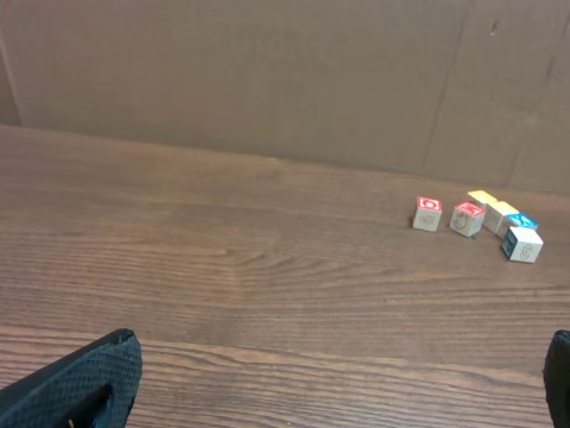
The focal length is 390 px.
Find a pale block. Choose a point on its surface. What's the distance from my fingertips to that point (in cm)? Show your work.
Where the fingertips would meet: at (333, 351), depth ≈ 9.5 cm
Pale block: at (426, 219), depth ≈ 47.6 cm
Ahead = object depth − fingertip depth = 47.6 − 9.5 = 38.1 cm
Right of the fingertips ≈ 11.1 cm
Down from the fingertips ≈ -2.9 cm
Total distance = √(ahead² + right² + down²) = √(38.1² + 11.1² + (-2.9)²) = 39.8 cm
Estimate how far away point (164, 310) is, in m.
0.314
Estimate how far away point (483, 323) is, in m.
0.352
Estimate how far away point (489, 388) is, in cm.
29.2
